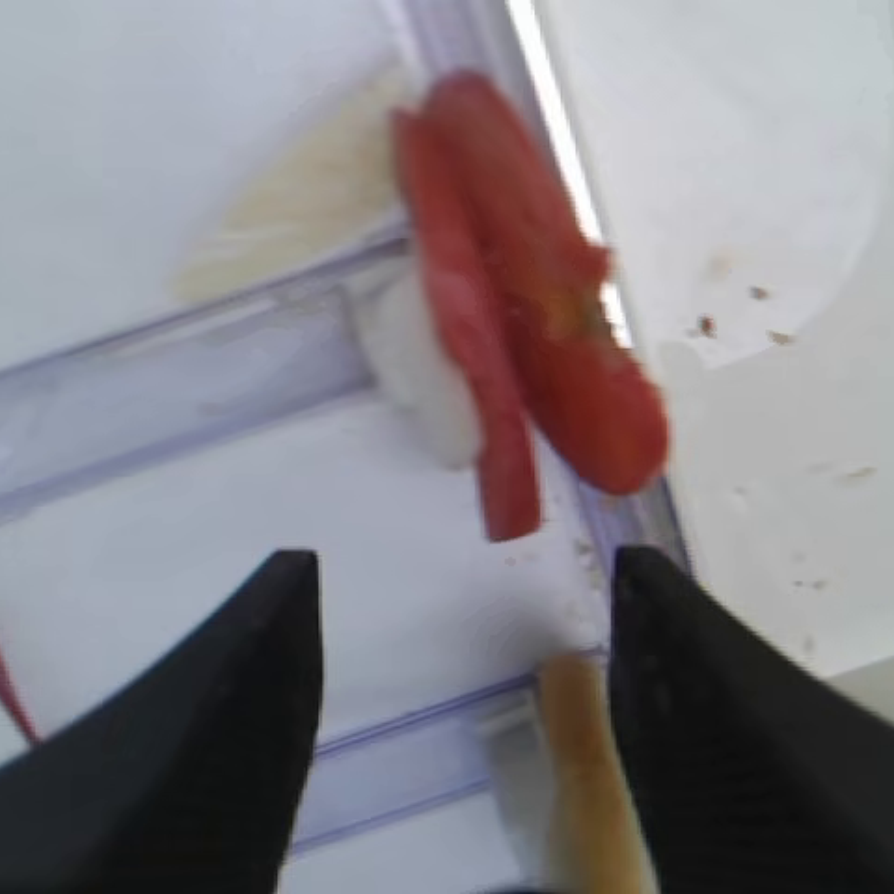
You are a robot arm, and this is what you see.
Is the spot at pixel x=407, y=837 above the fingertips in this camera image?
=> no
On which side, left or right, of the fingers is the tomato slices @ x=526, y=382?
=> right
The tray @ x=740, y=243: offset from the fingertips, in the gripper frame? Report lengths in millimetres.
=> 69 mm right, then 25 mm up, then 121 mm forward
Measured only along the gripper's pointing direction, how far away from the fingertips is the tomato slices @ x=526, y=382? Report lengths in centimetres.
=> 7.0 cm
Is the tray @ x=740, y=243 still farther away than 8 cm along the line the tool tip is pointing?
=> yes
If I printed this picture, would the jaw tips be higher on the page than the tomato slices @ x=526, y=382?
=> no
